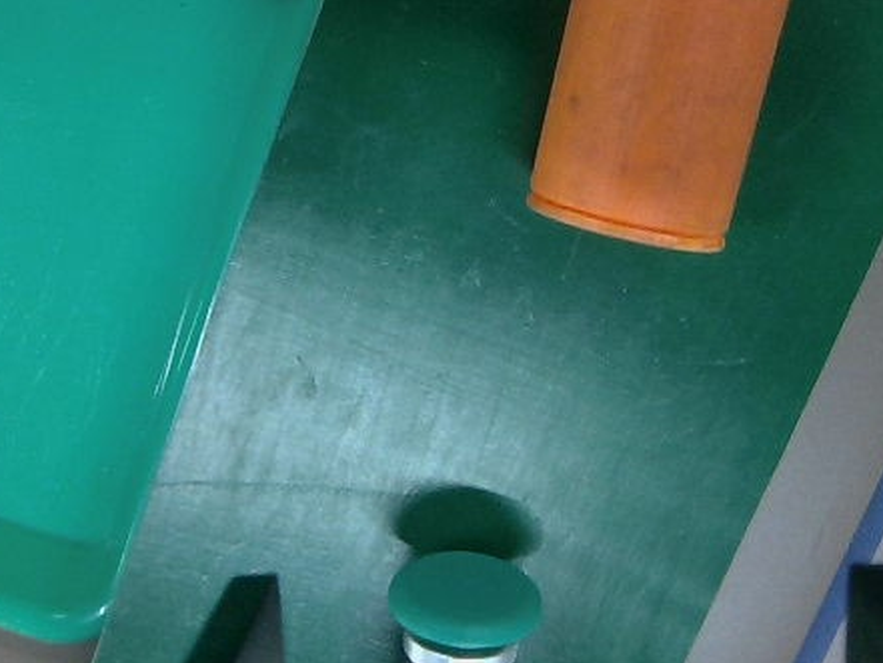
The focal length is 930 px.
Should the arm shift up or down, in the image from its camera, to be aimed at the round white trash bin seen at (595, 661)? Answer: not in this picture
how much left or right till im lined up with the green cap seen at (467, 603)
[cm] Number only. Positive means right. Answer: -1.7
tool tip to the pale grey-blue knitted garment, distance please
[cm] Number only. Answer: not in frame
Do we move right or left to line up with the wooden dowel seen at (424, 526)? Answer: wooden dowel not found
